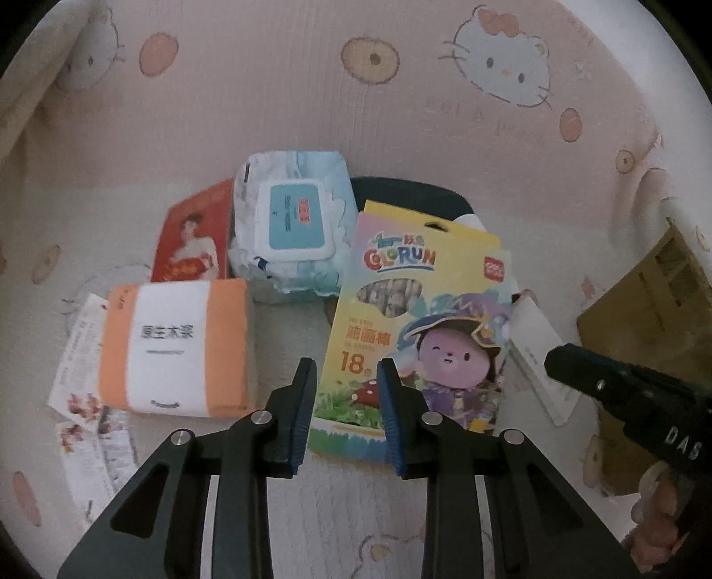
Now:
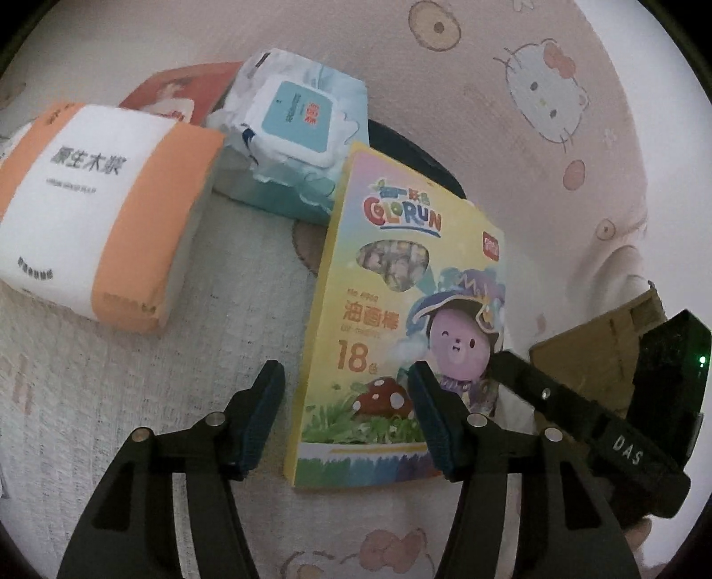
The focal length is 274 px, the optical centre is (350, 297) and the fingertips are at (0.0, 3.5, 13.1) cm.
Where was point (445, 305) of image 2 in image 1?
[436, 325]
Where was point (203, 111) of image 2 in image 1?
[223, 248]
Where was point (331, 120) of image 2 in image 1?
[321, 208]
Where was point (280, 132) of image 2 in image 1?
[285, 244]
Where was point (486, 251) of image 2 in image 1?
[488, 274]
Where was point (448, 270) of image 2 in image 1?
[441, 296]
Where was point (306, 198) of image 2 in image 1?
[321, 292]
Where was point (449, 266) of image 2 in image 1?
[443, 293]
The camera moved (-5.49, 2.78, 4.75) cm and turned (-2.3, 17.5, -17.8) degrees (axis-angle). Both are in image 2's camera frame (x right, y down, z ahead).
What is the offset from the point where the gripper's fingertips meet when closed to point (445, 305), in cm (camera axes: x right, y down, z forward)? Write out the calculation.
Same point in image 1: (436, 325)
Lens distortion: small
Corrected for the turn = (436, 325) rotated by (2.3, -17.5, 17.8) degrees = (340, 324)
Shift in x = 340 - 445 = -105 px
Pixels from centre = 340 - 350 = -10 px
Depth = (focal length * move right - pixels from centre * move ahead) / shift = (274 * (-5.49) - (-10) * 4.75) / (-105) = (-1504.26 - (-47.5)) / (-105) = -1456.76 / (-105) = 13.9 cm
Right of the camera ≈ 5.0 cm
Down from the camera ≈ 0.4 cm
From the fingertips = (right, down, depth) - fingertips = (5.0, 0.4, 13.9) - (0.0, 3.5, 13.1) = (5.0, -3.1, 0.8) cm
Is that point where the fingertips would close? no
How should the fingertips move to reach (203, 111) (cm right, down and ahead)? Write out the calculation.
Same point in image 1: (223, 248)
Lens distortion: too large to triangulate
Depth ≈ 13.9 cm
Right of the camera ≈ -10.4 cm
Down from the camera ≈ -13.1 cm
From the fingertips = (right, down, depth) - fingertips = (-10.4, -13.1, 13.9) - (0.0, 3.5, 13.1) = (-10.4, -16.6, 0.8) cm
Is that point where the fingertips would close? no
